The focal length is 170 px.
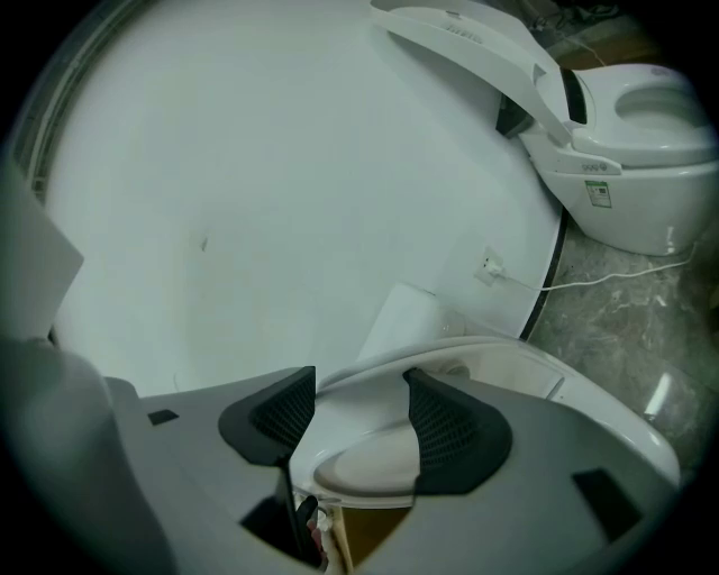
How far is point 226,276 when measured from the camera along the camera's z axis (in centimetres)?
27.1

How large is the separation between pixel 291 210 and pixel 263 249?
0.085 meters

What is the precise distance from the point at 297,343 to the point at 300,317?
0.059 m

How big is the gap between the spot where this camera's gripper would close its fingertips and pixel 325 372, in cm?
29.0

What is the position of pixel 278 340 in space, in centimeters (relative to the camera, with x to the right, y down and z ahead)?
(-16.6, 11.0, 31.7)

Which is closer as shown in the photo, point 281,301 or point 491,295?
point 281,301

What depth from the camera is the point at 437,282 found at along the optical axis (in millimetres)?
354

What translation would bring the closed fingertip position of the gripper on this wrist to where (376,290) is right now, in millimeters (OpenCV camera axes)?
(40, -46, 223)

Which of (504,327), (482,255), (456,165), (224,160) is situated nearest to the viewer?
(224,160)

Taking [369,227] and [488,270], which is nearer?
[369,227]

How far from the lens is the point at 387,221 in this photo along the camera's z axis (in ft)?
0.997

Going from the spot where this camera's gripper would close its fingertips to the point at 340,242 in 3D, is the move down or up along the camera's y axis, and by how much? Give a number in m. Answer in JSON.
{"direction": "up", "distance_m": 0.133}

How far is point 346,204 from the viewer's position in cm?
28.4

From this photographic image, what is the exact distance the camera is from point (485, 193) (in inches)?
12.90

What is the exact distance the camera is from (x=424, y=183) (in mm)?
298

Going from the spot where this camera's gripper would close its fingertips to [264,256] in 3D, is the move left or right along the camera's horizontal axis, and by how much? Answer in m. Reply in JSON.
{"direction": "left", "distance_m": 0.163}

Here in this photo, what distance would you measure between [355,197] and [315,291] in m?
0.187

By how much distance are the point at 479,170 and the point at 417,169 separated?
17.8 cm

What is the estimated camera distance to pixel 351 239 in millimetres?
300

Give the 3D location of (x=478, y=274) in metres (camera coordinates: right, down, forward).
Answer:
(0.292, -0.030, 0.372)

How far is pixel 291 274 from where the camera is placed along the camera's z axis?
0.964 feet

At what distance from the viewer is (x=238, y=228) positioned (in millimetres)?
256

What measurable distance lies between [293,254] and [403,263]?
208 mm

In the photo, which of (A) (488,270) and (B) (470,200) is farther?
(A) (488,270)

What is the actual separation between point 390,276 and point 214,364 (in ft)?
1.467

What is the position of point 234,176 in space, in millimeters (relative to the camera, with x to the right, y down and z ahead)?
(-226, -197, 232)

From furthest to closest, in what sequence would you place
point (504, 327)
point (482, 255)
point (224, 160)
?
point (504, 327) > point (482, 255) > point (224, 160)
